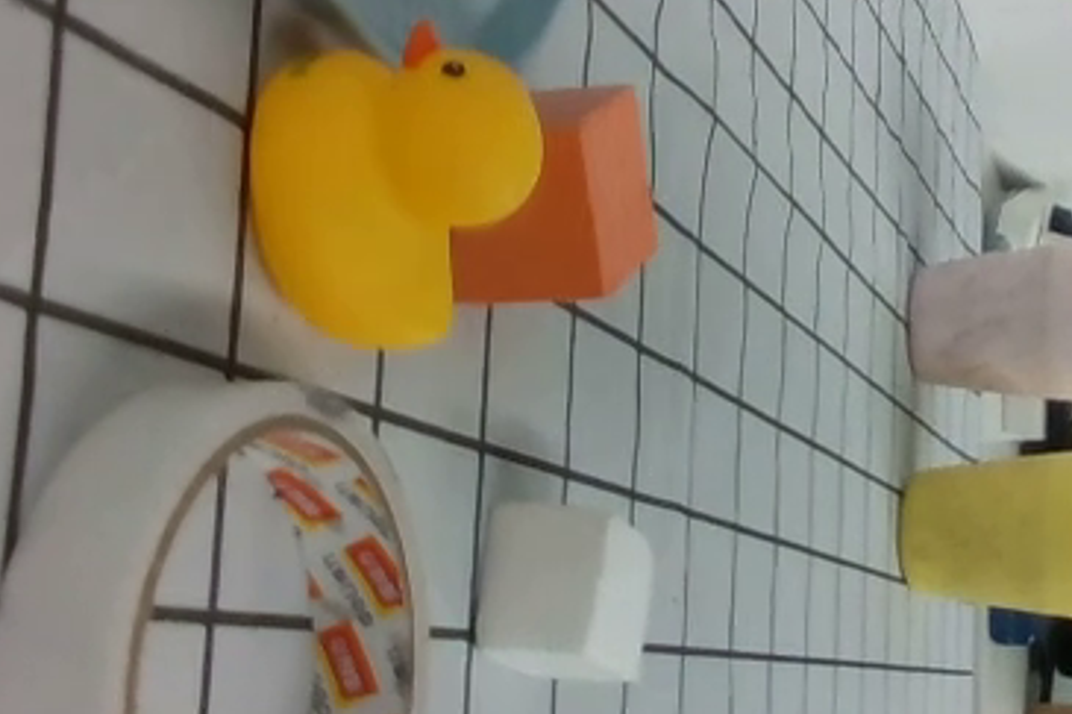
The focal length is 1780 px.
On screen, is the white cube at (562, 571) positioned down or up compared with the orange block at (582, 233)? down
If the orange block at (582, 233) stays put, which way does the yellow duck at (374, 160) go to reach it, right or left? right
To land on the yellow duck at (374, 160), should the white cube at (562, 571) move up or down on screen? up
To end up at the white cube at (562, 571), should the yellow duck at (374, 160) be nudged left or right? right
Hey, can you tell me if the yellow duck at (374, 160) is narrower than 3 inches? yes
